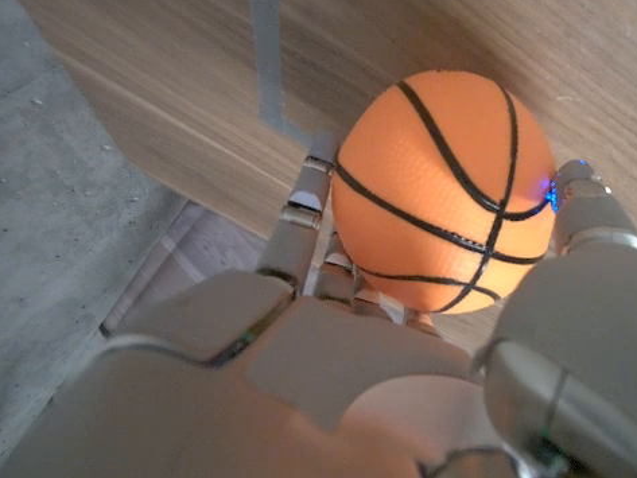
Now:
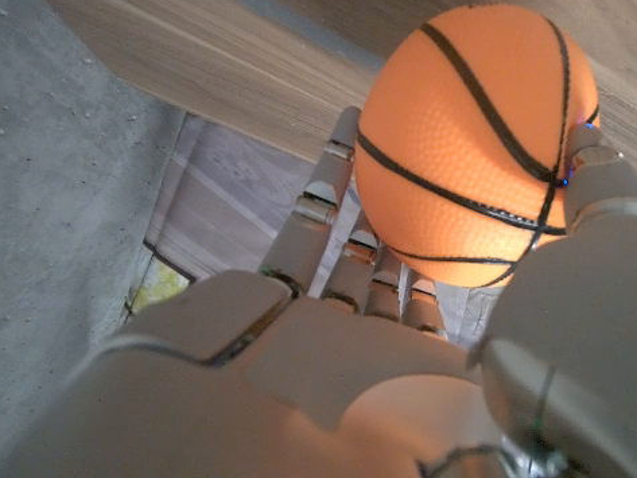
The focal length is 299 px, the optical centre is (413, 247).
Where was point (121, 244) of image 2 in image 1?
[76, 324]
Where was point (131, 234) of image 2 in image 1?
[91, 314]
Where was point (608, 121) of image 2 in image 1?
hidden
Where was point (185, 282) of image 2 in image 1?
hidden
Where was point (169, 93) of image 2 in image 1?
[176, 182]
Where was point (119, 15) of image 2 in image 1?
[147, 116]
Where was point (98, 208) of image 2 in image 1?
[64, 283]
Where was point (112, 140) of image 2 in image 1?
[105, 218]
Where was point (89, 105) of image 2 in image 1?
[93, 185]
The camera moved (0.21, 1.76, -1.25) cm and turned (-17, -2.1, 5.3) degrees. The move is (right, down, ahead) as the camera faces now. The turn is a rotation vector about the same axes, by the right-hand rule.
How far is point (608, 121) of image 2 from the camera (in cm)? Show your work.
Same point in image 1: hidden, so can't triangulate
Estimated depth ≈ 23.6 cm
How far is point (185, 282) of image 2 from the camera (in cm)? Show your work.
Same point in image 1: hidden, so can't triangulate
Estimated depth ≈ 41.5 cm
